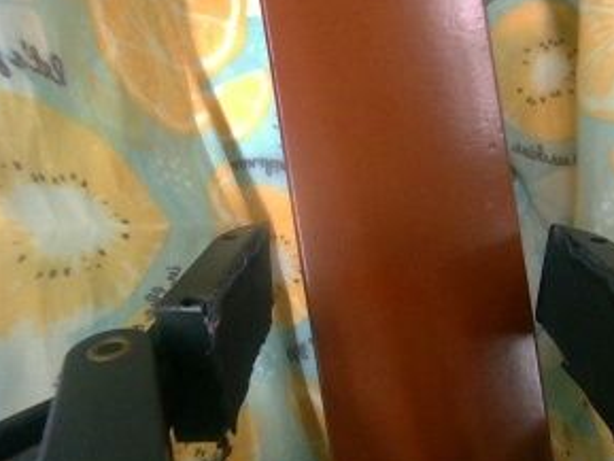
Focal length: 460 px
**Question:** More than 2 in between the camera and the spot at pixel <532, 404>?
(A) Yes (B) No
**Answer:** (A)

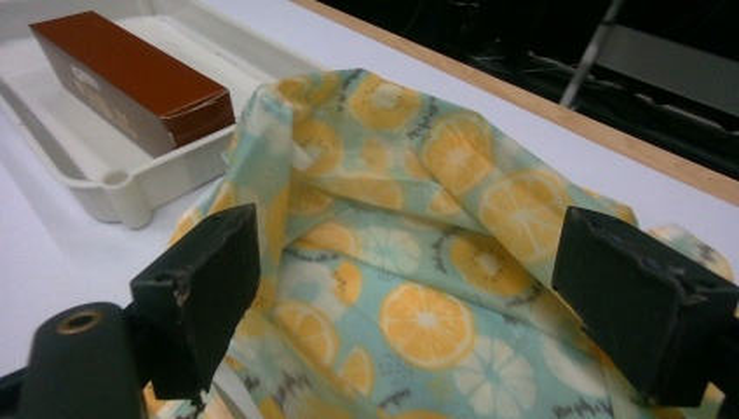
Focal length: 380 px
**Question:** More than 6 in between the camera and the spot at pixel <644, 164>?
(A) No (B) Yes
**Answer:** (B)

